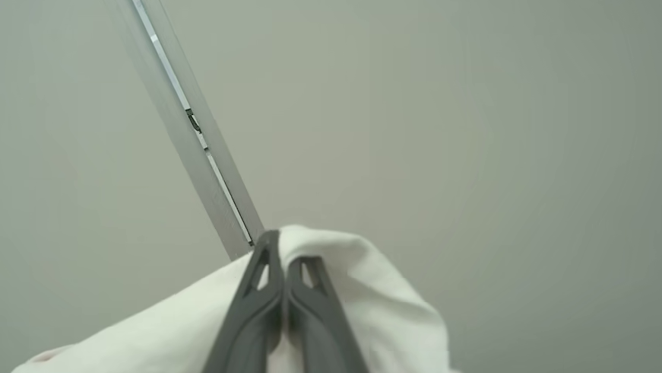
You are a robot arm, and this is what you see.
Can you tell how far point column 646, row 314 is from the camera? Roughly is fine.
57 cm
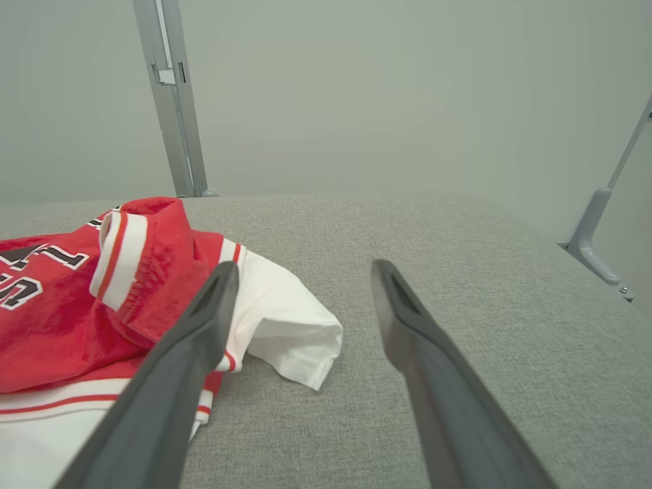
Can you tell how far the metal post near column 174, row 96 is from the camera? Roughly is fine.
63 cm
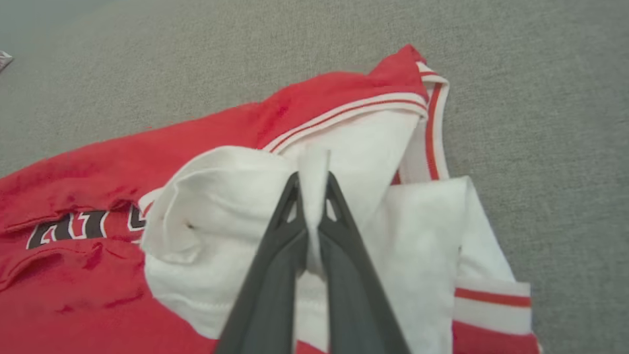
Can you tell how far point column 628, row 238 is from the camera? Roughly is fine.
13 cm
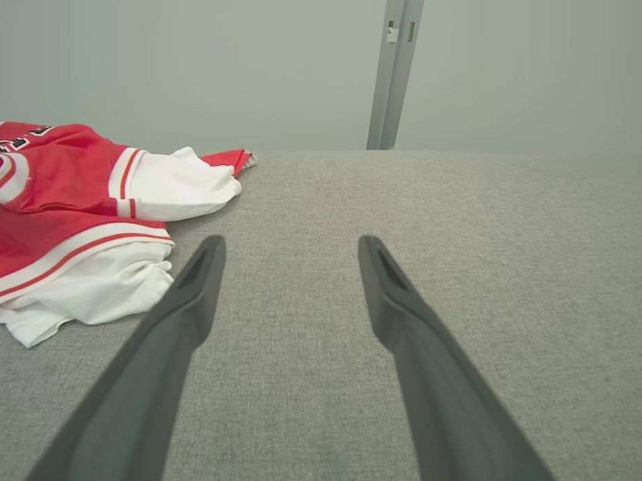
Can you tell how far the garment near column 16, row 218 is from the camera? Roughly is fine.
18 cm
